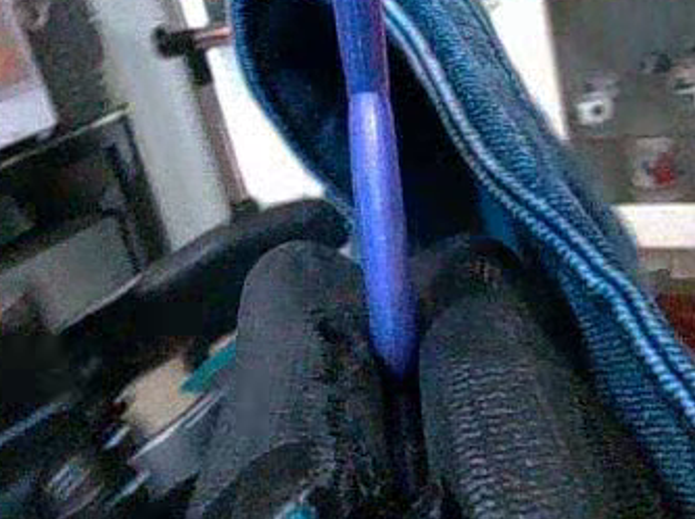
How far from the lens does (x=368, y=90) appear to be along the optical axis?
0.270 ft

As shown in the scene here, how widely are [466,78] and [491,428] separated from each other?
0.04 metres

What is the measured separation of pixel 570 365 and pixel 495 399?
1.1cm

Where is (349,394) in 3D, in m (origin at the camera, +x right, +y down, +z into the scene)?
(0.000, 0.011, 0.068)

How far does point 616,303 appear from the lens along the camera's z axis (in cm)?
7.8

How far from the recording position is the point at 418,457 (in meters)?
0.07

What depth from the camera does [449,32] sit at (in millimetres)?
96

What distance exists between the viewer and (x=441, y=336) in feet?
0.24

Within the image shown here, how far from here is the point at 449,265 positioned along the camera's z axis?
0.08 m

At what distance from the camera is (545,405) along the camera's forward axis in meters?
0.06

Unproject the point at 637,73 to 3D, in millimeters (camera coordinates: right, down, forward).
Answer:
(334, -214, 968)

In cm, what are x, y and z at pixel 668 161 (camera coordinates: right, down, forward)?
(37.8, -11.6, 99.4)

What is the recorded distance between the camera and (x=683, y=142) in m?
0.98

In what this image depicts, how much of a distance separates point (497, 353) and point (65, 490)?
0.418 feet

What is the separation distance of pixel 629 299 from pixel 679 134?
0.98 meters

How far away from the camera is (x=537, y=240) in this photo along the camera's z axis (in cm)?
8.7
